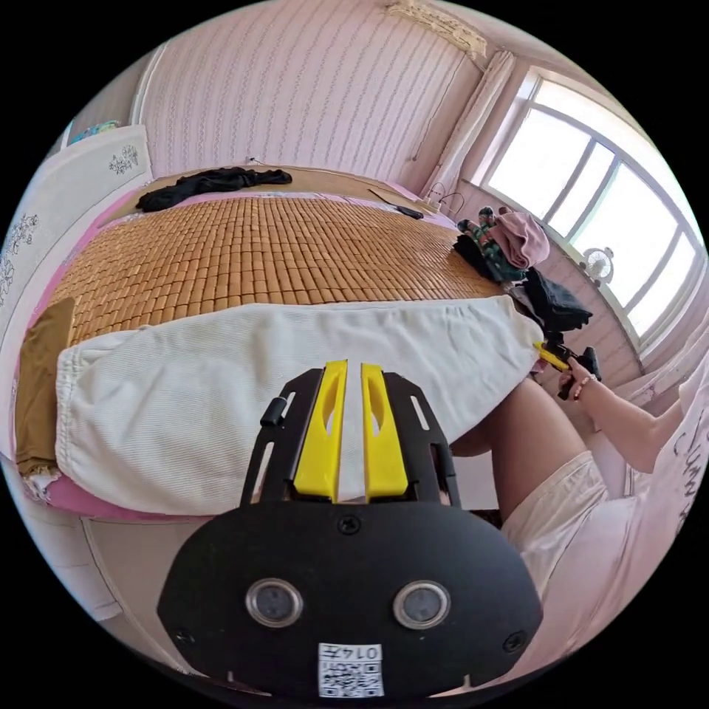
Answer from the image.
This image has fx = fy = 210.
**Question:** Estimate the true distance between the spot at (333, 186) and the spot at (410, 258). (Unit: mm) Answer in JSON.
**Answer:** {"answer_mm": 773}

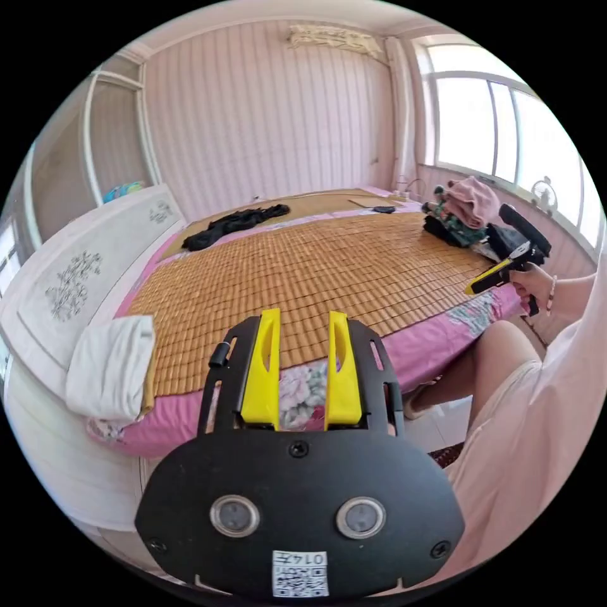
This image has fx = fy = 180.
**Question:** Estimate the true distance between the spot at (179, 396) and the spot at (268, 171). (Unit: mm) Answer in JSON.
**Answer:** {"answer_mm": 1881}

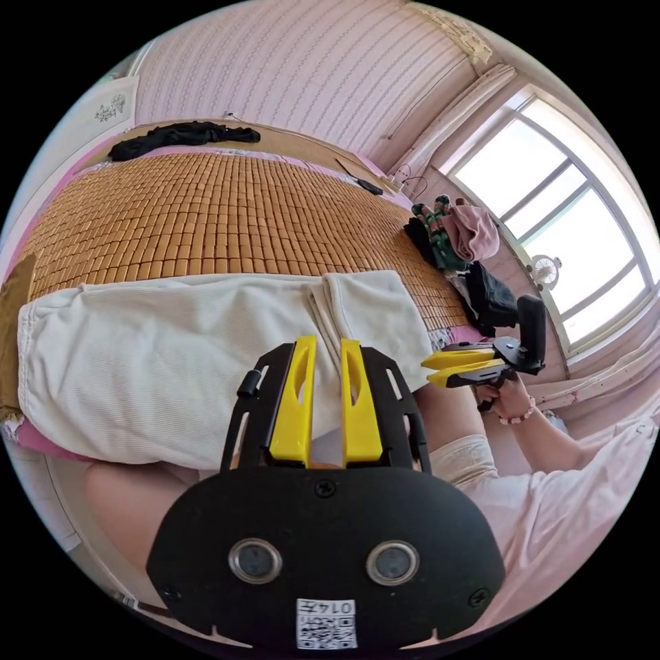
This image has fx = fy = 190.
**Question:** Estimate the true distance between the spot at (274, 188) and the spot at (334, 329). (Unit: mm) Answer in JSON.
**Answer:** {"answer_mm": 512}

